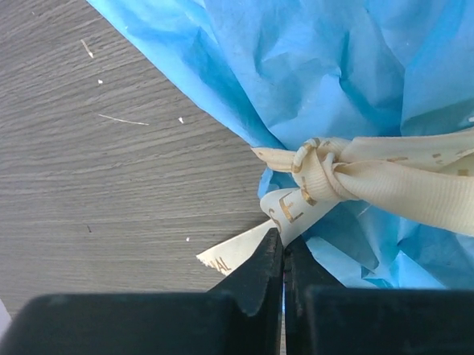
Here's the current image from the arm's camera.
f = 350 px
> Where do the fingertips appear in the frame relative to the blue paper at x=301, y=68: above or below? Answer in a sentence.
In the frame, the fingertips are below the blue paper at x=301, y=68.
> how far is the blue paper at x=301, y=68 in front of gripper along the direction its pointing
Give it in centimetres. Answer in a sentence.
Depth-wise, along the approach, the blue paper at x=301, y=68 lies in front of the fingers by 2.3 cm.
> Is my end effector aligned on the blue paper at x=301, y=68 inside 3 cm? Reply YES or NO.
NO
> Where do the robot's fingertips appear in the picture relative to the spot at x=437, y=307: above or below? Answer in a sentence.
In the picture, the robot's fingertips are above the spot at x=437, y=307.
